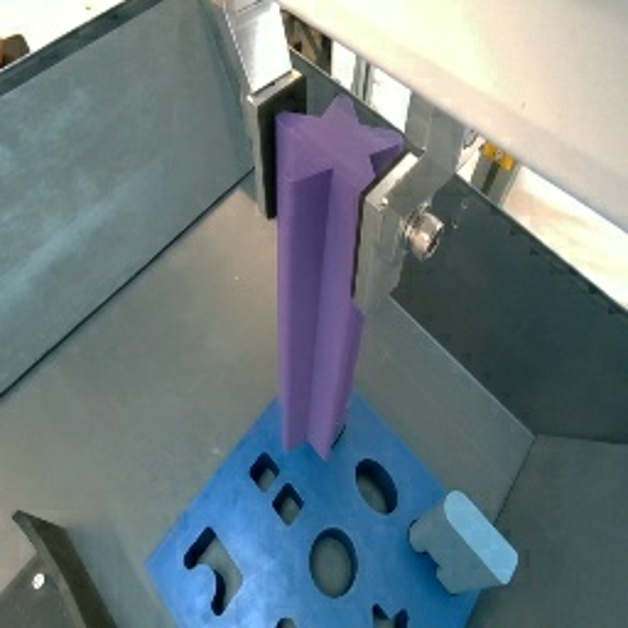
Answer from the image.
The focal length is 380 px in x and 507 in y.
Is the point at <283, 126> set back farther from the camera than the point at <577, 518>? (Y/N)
N.
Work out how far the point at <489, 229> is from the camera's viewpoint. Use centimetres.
39.1 cm.
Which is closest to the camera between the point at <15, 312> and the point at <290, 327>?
The point at <290, 327>.
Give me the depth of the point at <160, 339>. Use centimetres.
48.1 cm.
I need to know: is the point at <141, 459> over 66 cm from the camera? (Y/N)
N.
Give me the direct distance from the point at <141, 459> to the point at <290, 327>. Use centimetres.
33.5 cm.
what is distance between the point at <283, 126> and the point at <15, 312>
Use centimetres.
46.3 cm.
